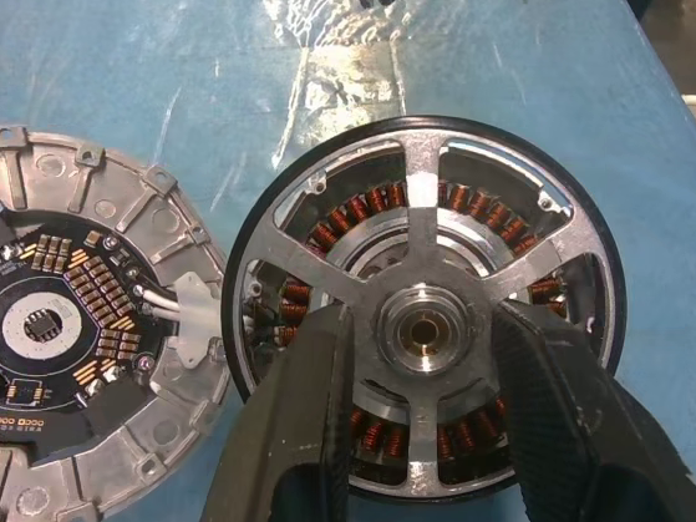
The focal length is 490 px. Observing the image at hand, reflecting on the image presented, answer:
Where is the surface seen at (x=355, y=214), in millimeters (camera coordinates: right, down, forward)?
(2, -11, 118)

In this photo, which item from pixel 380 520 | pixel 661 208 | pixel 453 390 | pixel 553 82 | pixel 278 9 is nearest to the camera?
pixel 453 390

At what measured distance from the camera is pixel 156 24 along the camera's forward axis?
0.881ft

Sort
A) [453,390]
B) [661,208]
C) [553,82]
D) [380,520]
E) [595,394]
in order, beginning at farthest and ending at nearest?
1. [553,82]
2. [661,208]
3. [380,520]
4. [453,390]
5. [595,394]

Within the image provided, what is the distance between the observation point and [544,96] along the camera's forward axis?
22.0 cm

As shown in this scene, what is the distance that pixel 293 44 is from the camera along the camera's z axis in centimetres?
24.9

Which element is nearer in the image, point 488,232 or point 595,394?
point 595,394

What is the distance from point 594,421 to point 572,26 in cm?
24.3

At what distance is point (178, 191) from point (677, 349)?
6.46 inches

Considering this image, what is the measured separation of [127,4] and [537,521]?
0.317 metres

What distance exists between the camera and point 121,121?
9.16 inches

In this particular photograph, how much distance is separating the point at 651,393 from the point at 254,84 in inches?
8.28

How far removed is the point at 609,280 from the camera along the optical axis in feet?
0.384

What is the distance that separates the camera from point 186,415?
0.378 feet

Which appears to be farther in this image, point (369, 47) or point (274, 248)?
point (369, 47)

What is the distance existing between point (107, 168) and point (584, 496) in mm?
121

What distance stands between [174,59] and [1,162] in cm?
15.9

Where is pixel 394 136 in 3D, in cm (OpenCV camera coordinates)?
(1.1, -2.8, 11.2)

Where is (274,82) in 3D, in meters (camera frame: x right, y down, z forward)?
(-0.035, -0.085, 0.237)

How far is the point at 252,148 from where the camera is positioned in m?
0.217

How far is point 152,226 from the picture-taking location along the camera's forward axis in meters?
0.123

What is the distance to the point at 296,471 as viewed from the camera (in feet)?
0.204

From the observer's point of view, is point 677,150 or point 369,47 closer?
point 677,150
